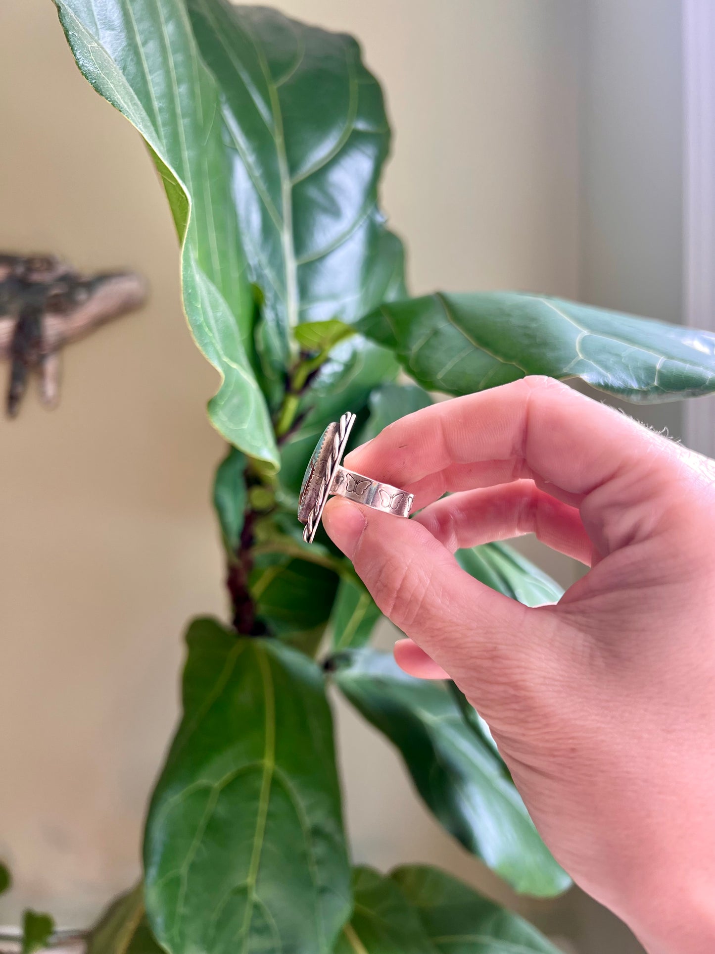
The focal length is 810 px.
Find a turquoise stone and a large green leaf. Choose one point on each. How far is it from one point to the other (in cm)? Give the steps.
Turquoise stone: pixel (310, 481), depth ≈ 19.0 cm
Large green leaf: pixel (451, 768), depth ≈ 29.8 cm
Gap across the image ≈ 11.6 cm
Depth gap = 29.8 - 19.0 = 10.8 cm
Straight-line distance = sqrt(gap across the image^2 + depth gap^2) = sqrt(11.6^2 + 10.8^2) = 15.8 cm
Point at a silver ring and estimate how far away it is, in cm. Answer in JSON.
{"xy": [342, 481], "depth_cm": 18.7}
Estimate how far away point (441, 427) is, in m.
0.197
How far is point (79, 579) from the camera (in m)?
0.355
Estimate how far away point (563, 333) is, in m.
0.178
